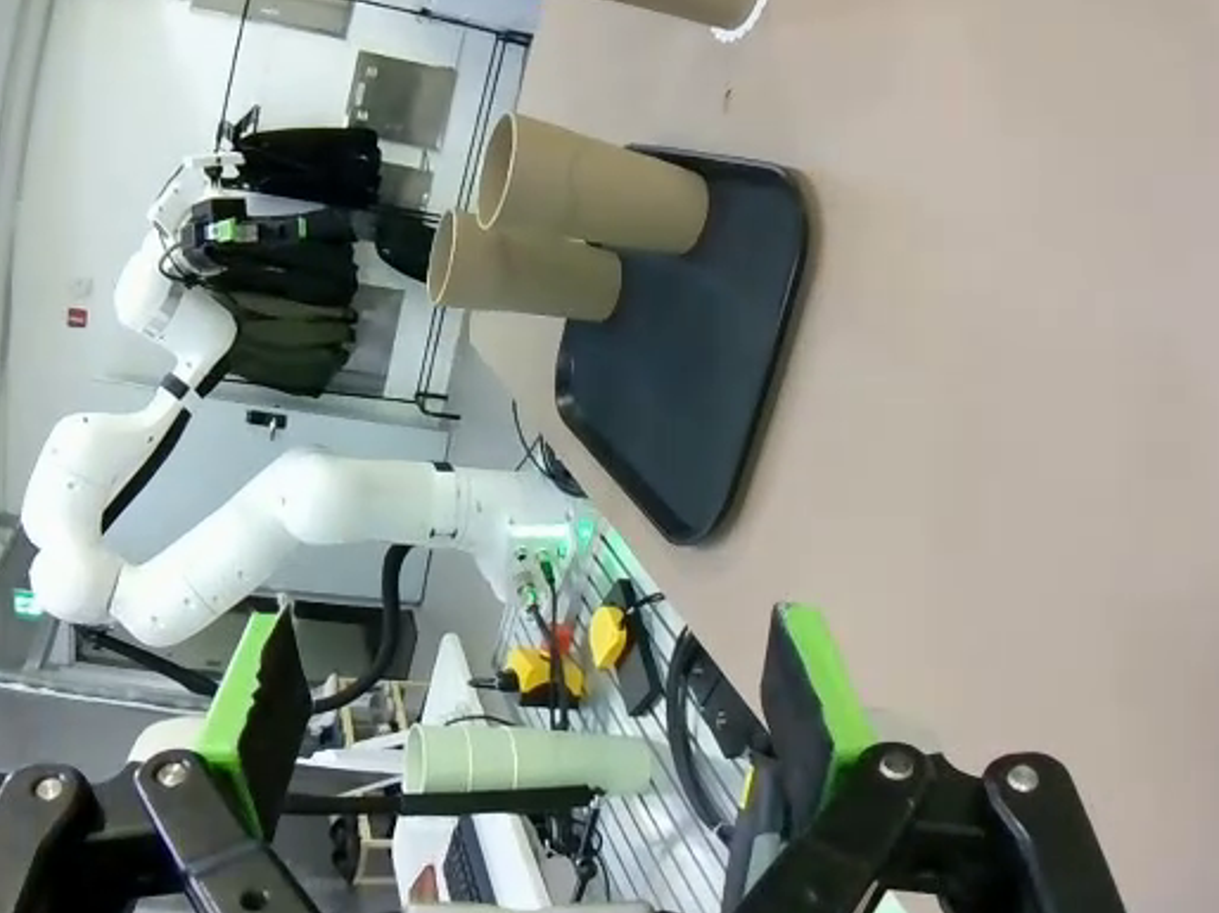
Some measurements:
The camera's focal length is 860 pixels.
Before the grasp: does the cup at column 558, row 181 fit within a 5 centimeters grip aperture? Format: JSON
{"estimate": false}
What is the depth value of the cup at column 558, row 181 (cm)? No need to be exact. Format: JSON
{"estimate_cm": 57}
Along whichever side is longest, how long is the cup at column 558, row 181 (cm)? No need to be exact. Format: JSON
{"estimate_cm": 17}
